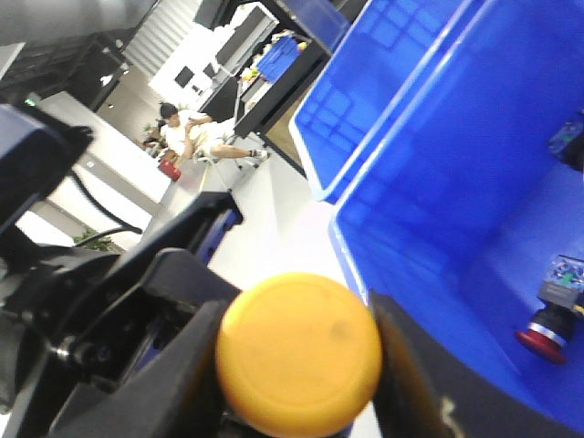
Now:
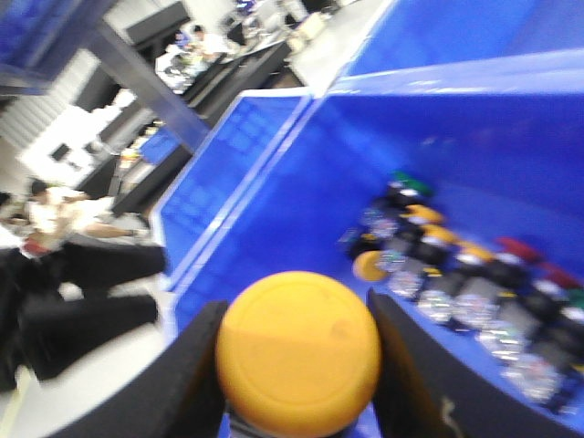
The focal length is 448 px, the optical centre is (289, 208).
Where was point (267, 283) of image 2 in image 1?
moved
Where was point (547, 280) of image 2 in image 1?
out of view
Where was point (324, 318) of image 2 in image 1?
moved
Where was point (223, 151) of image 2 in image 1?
[364, 47]
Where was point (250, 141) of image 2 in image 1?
[397, 33]
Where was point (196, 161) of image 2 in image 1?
[332, 62]
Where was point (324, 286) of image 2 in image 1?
moved
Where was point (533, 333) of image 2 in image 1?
out of view
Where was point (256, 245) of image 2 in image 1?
[436, 145]
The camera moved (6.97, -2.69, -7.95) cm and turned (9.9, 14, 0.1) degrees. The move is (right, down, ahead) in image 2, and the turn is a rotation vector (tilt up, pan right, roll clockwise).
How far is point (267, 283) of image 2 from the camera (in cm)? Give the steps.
Same point in image 1: it moved, so can't triangulate
Estimated depth ~ 11.1 cm
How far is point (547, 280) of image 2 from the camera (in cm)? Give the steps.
Same point in image 1: out of view, so can't triangulate
Estimated depth ~ 32.5 cm
